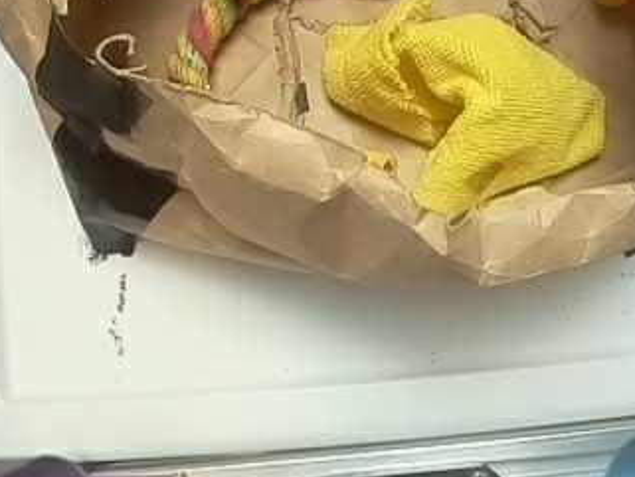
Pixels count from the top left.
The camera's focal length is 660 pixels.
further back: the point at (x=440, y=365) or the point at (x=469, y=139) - the point at (x=440, y=365)
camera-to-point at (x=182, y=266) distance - 32 centimetres
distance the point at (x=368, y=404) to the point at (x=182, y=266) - 11 centimetres
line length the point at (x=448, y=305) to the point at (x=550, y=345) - 5 centimetres
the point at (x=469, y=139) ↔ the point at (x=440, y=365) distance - 11 centimetres
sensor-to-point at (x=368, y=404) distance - 31 centimetres
